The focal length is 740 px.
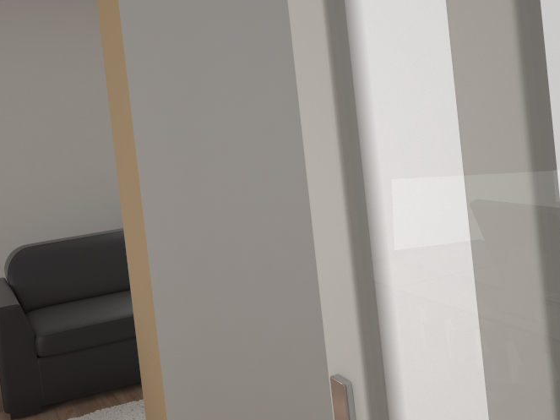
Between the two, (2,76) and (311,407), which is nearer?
(311,407)

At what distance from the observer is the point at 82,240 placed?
5.01 m

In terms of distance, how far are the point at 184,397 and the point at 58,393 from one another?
2487mm

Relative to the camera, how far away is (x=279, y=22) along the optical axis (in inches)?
82.8

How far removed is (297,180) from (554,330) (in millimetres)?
1332

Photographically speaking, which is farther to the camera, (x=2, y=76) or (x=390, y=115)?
(x=2, y=76)

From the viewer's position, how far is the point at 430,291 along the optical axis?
108cm

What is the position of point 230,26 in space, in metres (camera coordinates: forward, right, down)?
(2.04, -0.14, -0.51)

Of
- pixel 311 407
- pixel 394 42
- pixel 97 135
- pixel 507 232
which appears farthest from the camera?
pixel 97 135

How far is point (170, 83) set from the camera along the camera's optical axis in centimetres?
198

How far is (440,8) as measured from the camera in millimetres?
955

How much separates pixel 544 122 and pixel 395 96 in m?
0.28

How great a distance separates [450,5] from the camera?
36.9 inches

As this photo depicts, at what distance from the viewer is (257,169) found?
2.11 metres

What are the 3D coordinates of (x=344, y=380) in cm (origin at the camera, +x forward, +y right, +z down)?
(131, 11, 29)

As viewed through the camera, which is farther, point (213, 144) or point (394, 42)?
point (213, 144)

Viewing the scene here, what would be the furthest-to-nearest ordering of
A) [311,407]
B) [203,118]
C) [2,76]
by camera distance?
[2,76] > [311,407] > [203,118]

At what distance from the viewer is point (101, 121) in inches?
230

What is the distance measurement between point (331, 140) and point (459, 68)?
1.05 ft

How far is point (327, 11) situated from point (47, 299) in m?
4.00

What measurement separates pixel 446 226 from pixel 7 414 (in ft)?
12.9

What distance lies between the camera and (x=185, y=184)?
6.64 ft

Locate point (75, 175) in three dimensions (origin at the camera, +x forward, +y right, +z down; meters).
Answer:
(5.80, -1.62, -0.27)
